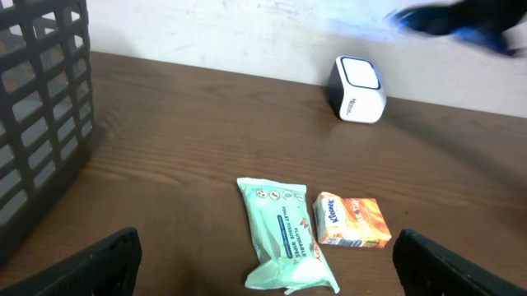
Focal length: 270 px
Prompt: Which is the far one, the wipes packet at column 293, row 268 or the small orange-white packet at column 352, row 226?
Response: small orange-white packet

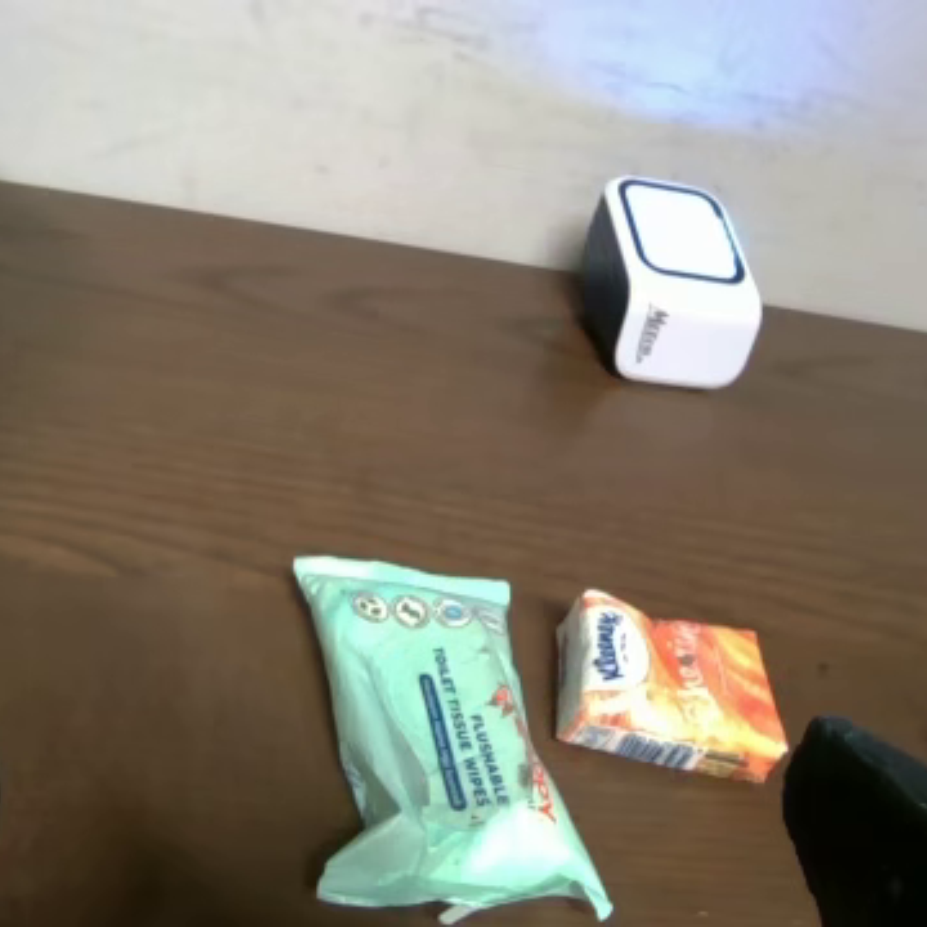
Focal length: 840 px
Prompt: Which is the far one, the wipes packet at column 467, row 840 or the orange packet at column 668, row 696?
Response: orange packet

